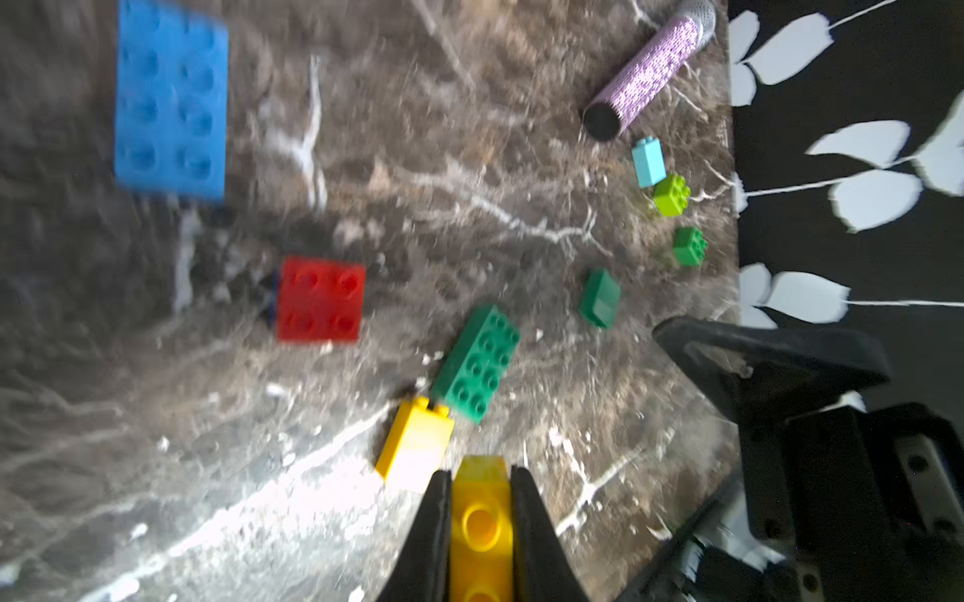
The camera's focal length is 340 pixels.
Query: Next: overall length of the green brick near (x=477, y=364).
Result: 6.3 cm.
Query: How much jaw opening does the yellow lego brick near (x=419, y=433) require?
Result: 3.4 cm.
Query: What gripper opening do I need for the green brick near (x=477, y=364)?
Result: 3.7 cm.
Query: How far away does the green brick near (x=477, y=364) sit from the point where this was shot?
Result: 21.2 cm.
